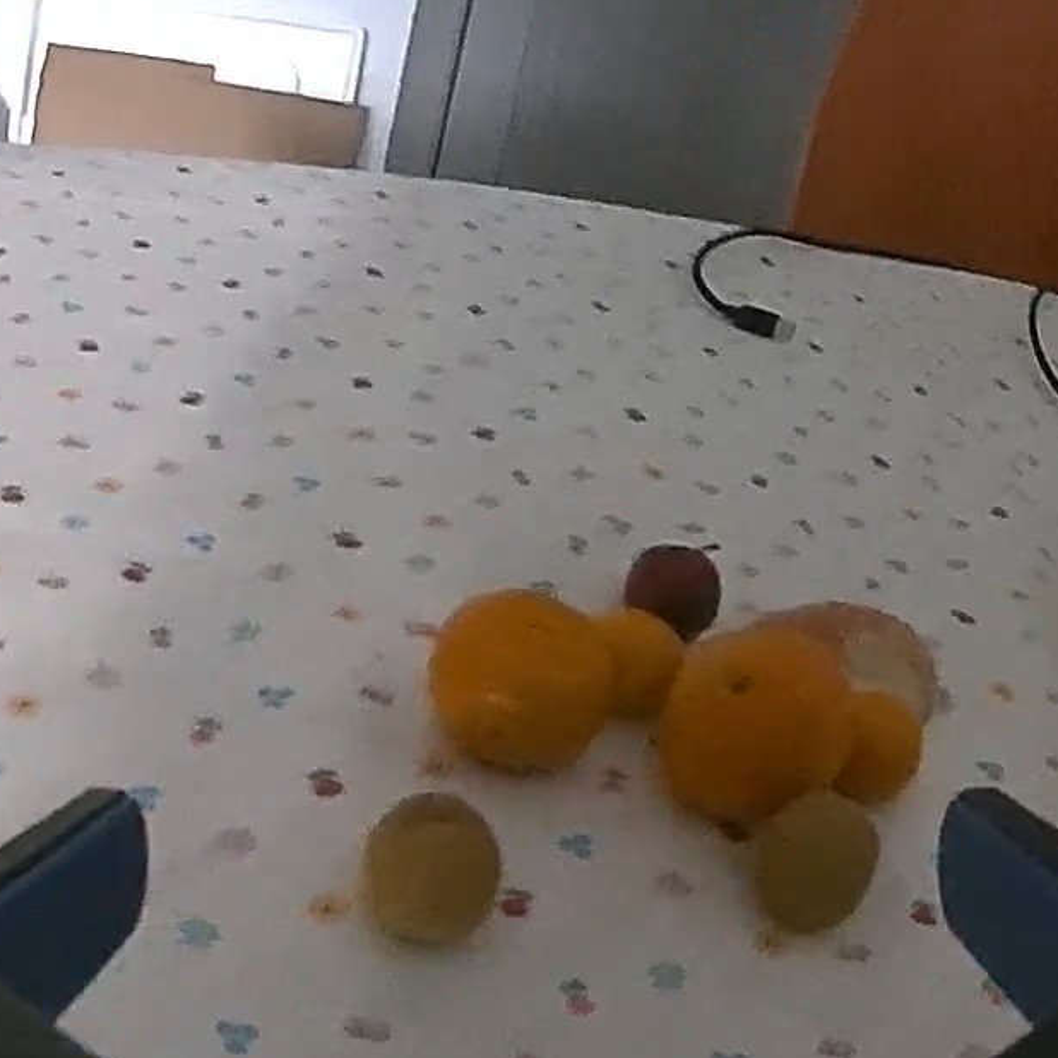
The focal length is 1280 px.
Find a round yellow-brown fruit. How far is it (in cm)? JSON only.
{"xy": [521, 666], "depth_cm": 26.2}
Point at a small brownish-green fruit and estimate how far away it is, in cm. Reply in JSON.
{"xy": [435, 873], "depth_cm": 22.4}
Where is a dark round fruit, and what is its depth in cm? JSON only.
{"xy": [671, 581], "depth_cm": 32.3}
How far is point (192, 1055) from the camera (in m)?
0.197
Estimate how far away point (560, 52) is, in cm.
171.7
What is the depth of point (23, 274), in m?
0.419
